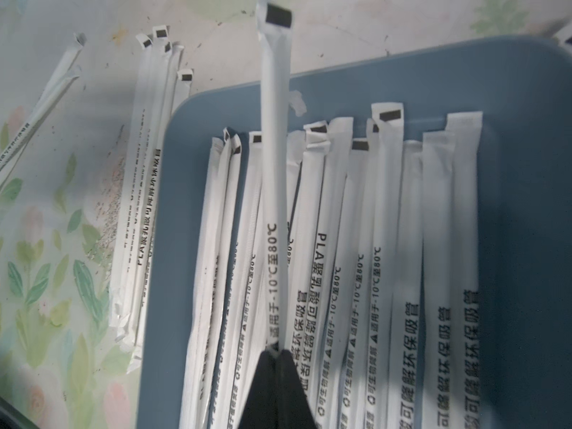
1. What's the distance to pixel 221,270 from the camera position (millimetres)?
Approx. 158 mm
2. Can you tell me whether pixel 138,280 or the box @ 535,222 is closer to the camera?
The box @ 535,222
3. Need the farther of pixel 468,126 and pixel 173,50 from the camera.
Pixel 173,50
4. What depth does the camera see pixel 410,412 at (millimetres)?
Approx. 120 mm
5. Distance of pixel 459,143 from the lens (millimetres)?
Approx. 130 mm
